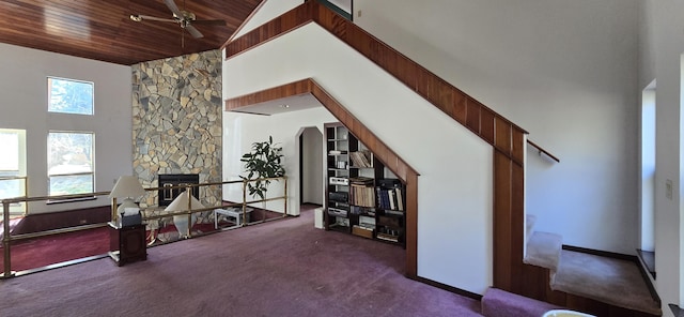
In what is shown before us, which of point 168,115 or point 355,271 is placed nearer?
point 355,271

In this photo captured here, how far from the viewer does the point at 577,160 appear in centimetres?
330

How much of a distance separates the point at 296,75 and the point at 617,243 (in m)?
4.31

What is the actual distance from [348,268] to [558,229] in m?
2.47

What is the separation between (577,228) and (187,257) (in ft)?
15.5

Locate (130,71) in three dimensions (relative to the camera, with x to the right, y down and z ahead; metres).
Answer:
(-5.62, -2.32, 7.88)

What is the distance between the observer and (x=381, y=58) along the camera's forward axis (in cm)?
331

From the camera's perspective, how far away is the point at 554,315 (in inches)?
71.9

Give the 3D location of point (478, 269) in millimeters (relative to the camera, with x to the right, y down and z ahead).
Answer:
(1270, 1031, 2756)

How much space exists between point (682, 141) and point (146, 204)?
30.5ft

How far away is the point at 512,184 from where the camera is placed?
2.57 meters

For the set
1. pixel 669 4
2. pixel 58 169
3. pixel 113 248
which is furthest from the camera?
pixel 58 169

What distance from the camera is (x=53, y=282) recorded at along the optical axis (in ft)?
10.2

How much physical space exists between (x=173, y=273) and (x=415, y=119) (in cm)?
318

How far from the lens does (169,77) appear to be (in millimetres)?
7605

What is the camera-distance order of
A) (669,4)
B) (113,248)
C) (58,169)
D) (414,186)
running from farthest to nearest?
(58,169) > (113,248) > (414,186) > (669,4)

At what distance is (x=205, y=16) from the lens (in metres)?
6.07

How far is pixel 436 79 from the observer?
293cm

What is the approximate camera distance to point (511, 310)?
2.34 metres

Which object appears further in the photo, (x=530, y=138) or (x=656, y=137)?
(x=530, y=138)

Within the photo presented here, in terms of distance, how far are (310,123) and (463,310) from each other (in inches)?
163

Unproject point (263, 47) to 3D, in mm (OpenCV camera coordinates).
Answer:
(-1339, -1885, 5039)

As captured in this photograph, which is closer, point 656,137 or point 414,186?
point 656,137
